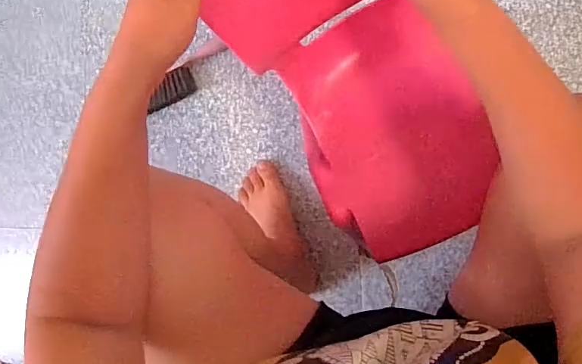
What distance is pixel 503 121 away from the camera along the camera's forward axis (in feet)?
1.182

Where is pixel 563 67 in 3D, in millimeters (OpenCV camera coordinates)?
(483, -182, 699)

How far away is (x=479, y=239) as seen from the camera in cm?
47.7

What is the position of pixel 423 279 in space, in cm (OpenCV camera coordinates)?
(22.8, 17.2, 77.4)

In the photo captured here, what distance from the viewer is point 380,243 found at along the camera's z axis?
56.5 cm

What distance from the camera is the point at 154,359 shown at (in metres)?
0.412

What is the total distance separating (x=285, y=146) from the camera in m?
0.843

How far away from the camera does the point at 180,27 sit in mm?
348

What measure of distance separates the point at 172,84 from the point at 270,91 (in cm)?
20.4

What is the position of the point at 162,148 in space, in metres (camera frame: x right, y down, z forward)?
(-0.255, -0.064, 0.906)

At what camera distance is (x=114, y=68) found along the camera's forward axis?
333mm

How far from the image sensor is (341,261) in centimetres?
80.9

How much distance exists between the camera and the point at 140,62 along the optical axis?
13.19 inches
